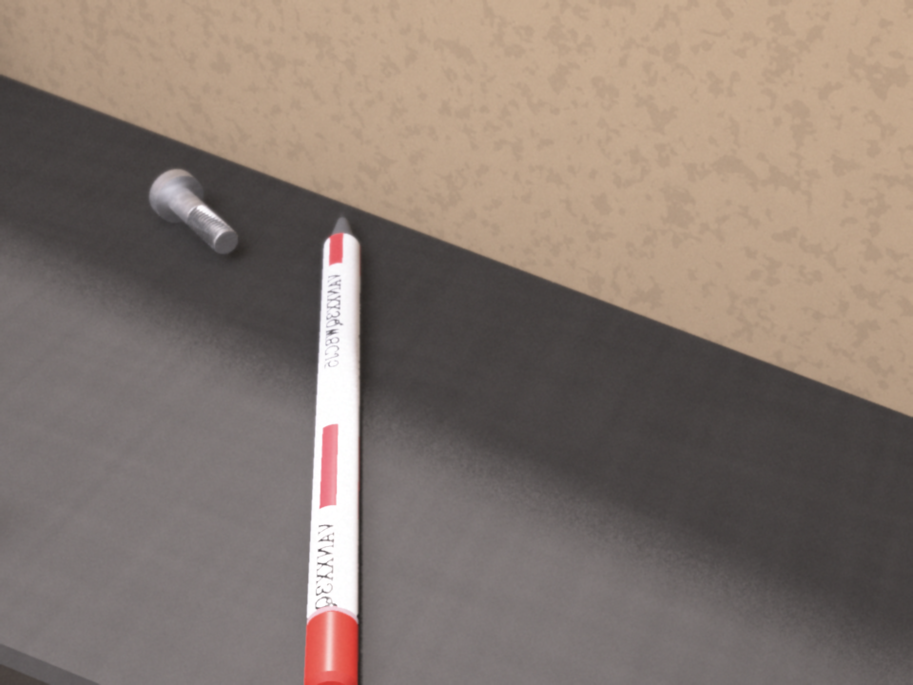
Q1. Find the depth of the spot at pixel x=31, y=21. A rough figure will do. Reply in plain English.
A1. Its depth is about 313 millimeters.

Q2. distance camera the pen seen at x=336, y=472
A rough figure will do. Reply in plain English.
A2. Its depth is about 204 millimeters.

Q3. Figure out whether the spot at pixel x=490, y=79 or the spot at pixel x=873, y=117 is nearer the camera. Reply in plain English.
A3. The spot at pixel x=873, y=117 is closest.

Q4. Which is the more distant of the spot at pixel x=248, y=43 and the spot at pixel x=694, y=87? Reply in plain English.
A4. Probably the spot at pixel x=248, y=43.

